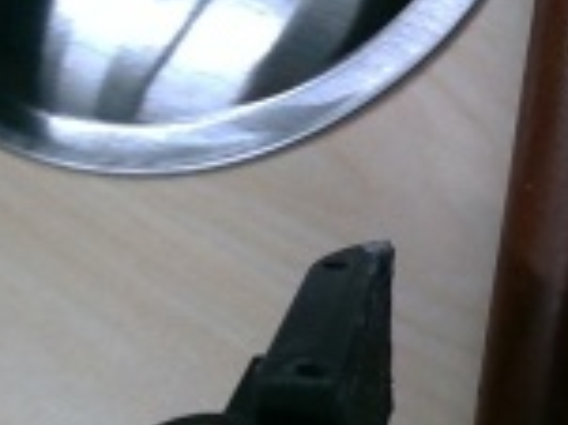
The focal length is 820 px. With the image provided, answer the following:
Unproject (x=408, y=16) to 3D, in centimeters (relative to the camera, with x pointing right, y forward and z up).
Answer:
(2.4, 15.5, 3.7)

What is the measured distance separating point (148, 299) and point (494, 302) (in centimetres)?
7.2

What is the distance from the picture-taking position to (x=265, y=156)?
160 millimetres

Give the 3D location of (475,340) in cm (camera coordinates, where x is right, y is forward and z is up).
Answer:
(3.4, 14.0, -2.3)

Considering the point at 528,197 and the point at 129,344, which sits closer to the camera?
the point at 528,197

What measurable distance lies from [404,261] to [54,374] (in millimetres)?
69

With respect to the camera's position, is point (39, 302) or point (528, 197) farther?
point (39, 302)

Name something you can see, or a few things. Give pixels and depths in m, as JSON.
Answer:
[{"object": "brown wooden handle", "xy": [566, 171], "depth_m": 0.125}]

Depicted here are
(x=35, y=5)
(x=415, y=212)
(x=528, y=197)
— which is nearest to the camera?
(x=528, y=197)

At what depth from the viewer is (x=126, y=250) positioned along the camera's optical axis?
16.5cm

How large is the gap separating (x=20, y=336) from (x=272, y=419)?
10.7cm

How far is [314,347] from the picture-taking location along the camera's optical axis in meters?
0.076

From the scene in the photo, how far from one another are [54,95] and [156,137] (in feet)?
0.077

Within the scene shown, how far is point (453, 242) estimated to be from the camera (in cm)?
14.5

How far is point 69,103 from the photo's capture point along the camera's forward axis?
17.3 centimetres

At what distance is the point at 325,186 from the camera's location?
0.155 m

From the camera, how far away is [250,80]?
163 mm

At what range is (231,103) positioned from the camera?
6.42 inches
